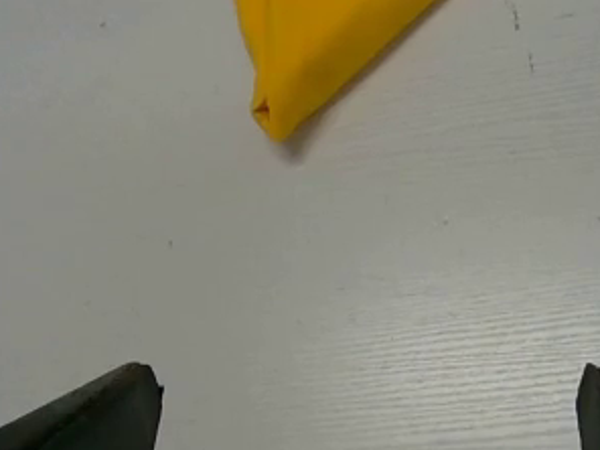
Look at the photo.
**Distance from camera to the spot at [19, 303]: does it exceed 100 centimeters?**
no

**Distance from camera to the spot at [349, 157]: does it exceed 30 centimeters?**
yes

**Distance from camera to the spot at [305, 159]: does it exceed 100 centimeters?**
no

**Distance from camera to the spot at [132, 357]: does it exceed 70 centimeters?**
no

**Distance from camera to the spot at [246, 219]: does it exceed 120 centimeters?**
no

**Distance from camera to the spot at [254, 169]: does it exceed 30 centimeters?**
yes

